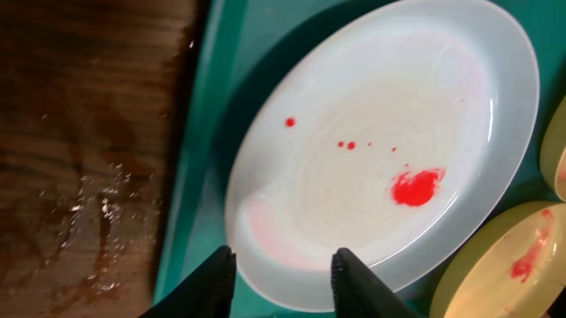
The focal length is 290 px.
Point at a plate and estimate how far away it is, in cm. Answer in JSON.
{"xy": [386, 140], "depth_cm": 15.9}
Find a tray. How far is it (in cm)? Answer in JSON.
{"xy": [262, 34], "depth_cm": 11.5}
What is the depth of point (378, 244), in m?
0.202
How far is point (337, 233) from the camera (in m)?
0.183
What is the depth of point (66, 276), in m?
0.138
